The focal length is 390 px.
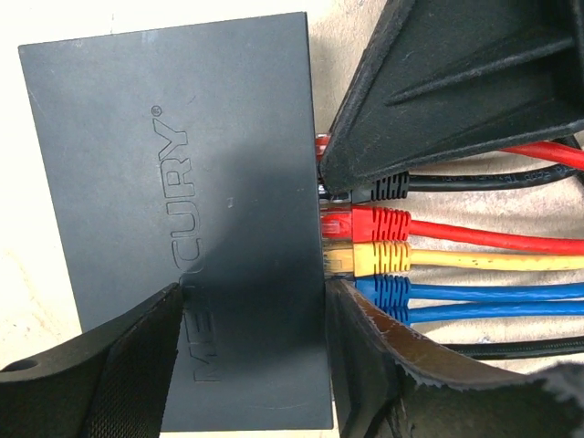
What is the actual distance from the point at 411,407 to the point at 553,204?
14.8 cm

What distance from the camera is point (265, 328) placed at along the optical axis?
0.150 metres

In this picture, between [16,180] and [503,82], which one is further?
[16,180]

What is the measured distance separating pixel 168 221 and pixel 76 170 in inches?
1.48

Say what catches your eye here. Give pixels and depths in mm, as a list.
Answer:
- switch (160, 182): 138 mm

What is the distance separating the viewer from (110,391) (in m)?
0.075

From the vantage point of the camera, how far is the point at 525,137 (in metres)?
0.114

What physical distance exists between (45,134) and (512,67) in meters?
0.153

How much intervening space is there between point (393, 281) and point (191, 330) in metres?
0.080

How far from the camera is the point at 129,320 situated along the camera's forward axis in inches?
3.88

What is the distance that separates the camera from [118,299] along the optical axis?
0.149 metres

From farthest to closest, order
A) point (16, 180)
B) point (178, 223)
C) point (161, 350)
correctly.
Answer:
point (16, 180)
point (178, 223)
point (161, 350)

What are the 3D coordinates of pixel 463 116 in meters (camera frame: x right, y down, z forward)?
(0.053, -0.032, 0.123)

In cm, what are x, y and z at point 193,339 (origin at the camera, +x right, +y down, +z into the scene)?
(-3.9, 4.7, 15.2)

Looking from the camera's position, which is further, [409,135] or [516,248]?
[516,248]

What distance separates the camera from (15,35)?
153mm

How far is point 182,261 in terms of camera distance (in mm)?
145

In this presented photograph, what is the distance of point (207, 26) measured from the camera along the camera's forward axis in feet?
0.412
